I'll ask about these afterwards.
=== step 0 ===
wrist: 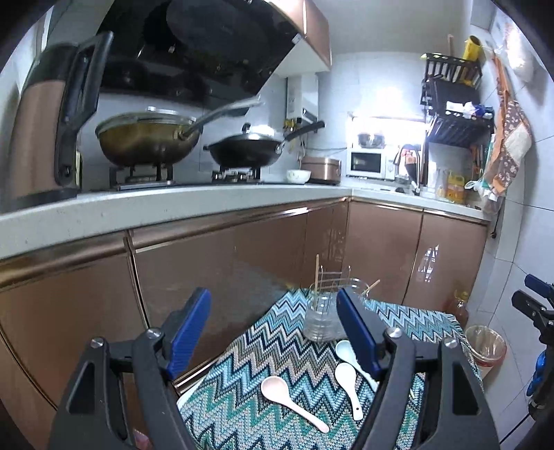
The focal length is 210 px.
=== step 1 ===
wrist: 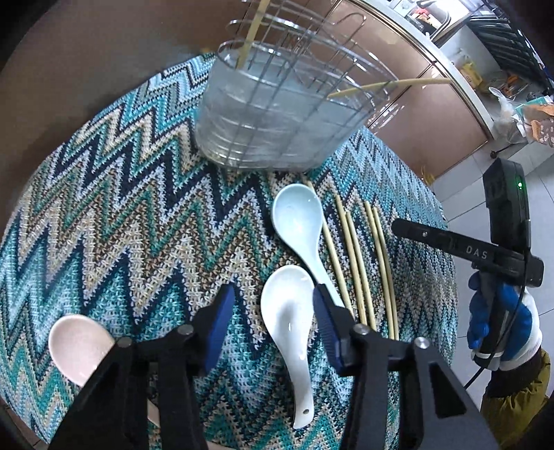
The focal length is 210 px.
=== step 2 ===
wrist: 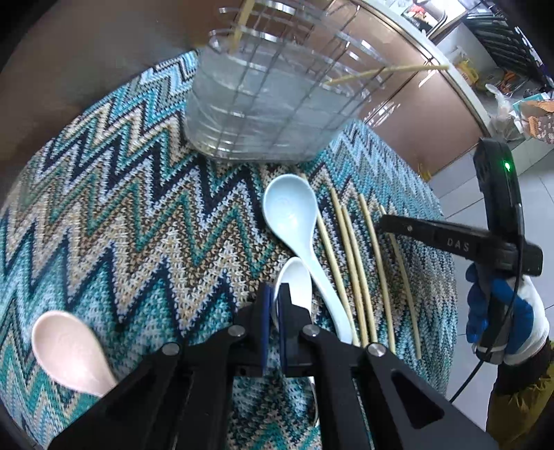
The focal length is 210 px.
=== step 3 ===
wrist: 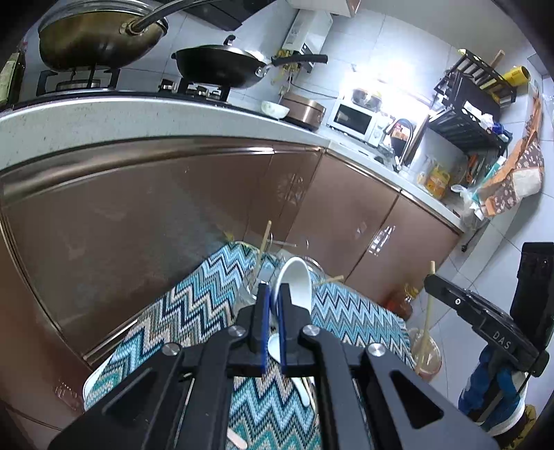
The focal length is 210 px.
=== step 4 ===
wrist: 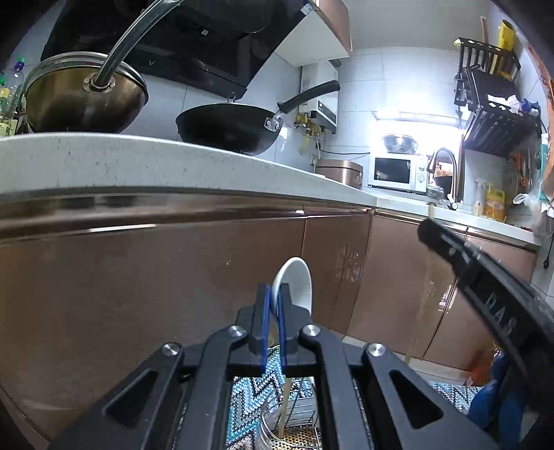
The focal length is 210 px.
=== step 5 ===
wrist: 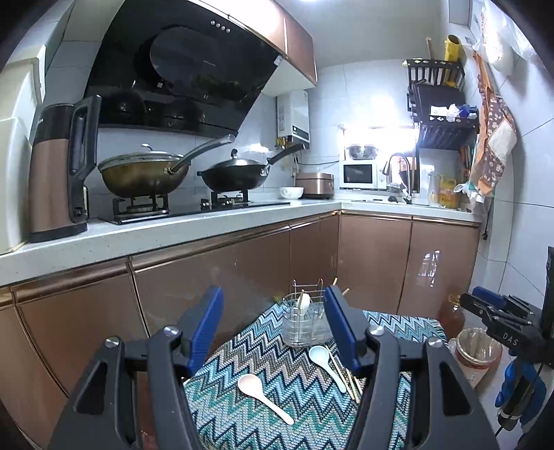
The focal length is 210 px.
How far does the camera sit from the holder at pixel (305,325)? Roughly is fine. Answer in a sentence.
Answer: The range from the camera to the holder at pixel (305,325) is 19 inches.
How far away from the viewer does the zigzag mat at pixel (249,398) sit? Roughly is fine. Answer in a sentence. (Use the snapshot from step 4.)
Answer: The camera depth at the zigzag mat at pixel (249,398) is 10 inches.
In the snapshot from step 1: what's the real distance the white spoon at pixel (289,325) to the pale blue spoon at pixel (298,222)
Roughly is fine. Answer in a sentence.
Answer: The distance of the white spoon at pixel (289,325) from the pale blue spoon at pixel (298,222) is about 3 inches.
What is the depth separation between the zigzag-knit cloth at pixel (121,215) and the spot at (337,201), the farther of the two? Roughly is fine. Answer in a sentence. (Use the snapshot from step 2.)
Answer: The spot at (337,201) sits deeper in the scene than the zigzag-knit cloth at pixel (121,215), by 3 inches.
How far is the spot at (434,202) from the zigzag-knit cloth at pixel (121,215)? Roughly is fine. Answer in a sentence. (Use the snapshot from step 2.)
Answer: The Euclidean distance from the spot at (434,202) to the zigzag-knit cloth at pixel (121,215) measures 20 inches.
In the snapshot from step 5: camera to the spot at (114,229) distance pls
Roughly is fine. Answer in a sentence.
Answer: The spot at (114,229) sits 12 inches from the camera.
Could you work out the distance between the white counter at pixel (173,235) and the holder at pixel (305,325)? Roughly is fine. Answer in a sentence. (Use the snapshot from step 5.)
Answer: The vector from the white counter at pixel (173,235) to the holder at pixel (305,325) has a length of 15 inches.
